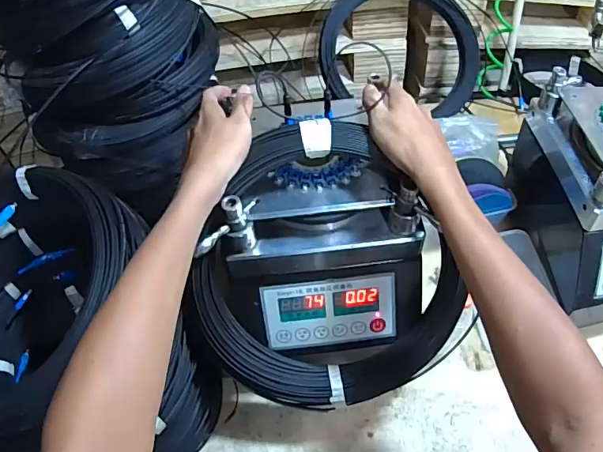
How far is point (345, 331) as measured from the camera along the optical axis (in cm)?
56.3

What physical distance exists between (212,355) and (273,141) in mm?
256

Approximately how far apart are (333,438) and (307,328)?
171 mm

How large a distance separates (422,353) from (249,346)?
0.632 feet

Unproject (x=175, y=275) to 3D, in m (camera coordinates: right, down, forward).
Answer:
(-0.099, 0.039, 0.372)

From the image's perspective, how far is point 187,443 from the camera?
567 millimetres

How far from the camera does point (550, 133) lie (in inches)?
23.82

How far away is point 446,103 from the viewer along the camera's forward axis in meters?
0.887

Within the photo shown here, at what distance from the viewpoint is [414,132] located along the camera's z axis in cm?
43.6

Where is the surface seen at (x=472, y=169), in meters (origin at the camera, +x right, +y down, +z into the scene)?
(0.270, -0.088, 0.728)

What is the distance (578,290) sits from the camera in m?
0.568

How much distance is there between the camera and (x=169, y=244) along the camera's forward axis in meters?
0.373

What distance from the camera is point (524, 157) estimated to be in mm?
723

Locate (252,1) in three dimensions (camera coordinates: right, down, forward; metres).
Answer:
(-0.099, -0.451, 0.900)

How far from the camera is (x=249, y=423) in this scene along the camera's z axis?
2.029 feet
